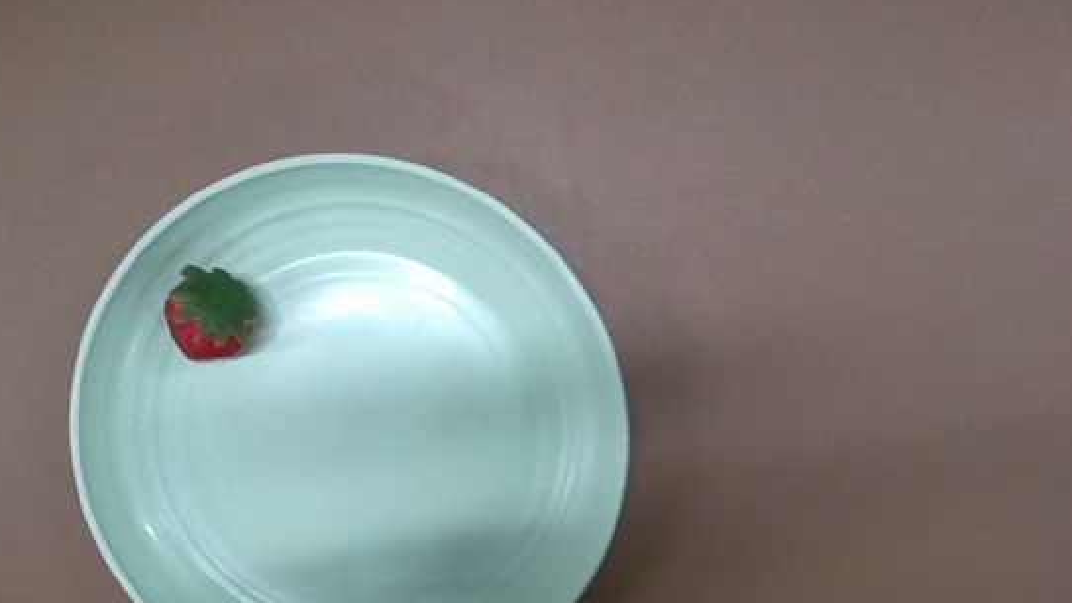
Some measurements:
(1) Hit the small red strawberry at pixel (209, 309) sideways toward the nearest side edge of the frame. Which way is that, right or left?
Solution: left
(2) Claim one: the pale mint-green plate at pixel (362, 507) is longer than the small red strawberry at pixel (209, 309). Claim two: the pale mint-green plate at pixel (362, 507) is shorter than the small red strawberry at pixel (209, 309). Which one can be rejected, claim two or claim one?
Solution: claim two
(3) Suppose the picture is rotated 270 degrees counterclockwise. Is the pale mint-green plate at pixel (362, 507) then in the bottom or top half?
Solution: top
(4) Comparing the pale mint-green plate at pixel (362, 507) with the small red strawberry at pixel (209, 309), is it an error to call the pale mint-green plate at pixel (362, 507) the smaller one?
Solution: yes
